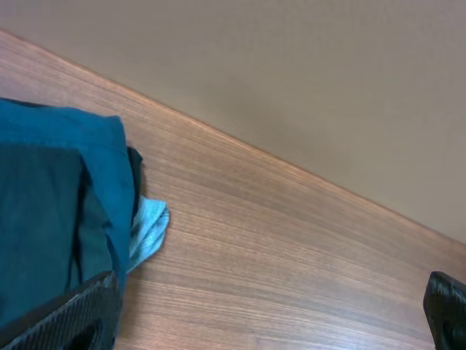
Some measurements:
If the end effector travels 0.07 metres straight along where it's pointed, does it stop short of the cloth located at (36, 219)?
Yes.
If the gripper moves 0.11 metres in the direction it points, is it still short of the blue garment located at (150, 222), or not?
Yes.
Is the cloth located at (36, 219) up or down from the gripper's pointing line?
Down.
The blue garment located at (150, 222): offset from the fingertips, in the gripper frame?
0.142 metres to the left, 0.134 metres down, 0.229 metres forward.
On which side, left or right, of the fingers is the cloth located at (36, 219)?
left
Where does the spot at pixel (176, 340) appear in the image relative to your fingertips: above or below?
Below.
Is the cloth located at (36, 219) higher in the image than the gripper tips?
Yes.
